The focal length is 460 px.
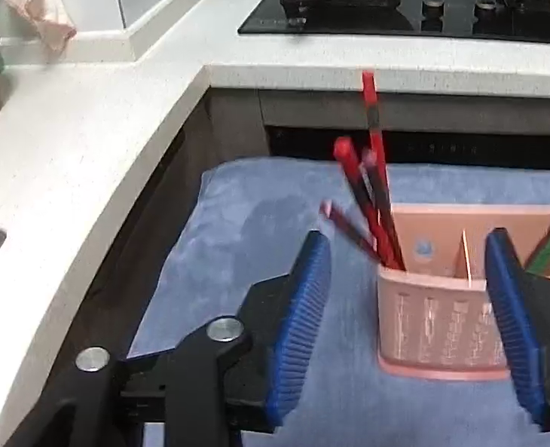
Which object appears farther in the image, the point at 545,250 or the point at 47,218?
the point at 47,218

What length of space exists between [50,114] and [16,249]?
0.270m

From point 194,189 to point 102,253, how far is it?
0.251 m

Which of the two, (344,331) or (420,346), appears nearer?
(420,346)

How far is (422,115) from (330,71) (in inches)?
6.23

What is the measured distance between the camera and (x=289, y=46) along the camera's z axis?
68.5 cm

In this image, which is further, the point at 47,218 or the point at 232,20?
the point at 232,20

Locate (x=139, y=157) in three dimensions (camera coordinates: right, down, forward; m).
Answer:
(-0.165, -0.071, 0.540)

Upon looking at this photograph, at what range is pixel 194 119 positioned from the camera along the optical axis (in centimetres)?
68.1

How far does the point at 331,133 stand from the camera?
2.406ft

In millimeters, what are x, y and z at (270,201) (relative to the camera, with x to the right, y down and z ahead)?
(-6, -25, 535)

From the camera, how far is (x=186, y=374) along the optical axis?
0.080 metres

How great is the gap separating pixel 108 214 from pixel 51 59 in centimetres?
44.8

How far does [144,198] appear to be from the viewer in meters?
0.562

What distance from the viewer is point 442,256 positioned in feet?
1.090

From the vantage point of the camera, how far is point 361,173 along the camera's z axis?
0.215m

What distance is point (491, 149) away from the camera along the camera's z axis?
681mm

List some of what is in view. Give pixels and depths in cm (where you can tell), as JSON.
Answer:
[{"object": "white speckled counter", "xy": [103, 113], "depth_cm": 61.4}, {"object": "black gas hob", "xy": [450, 7]}, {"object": "pink perforated plastic utensil caddy", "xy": [480, 309]}, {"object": "red-and-black chopsticks", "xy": [372, 188], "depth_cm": 22.3}]
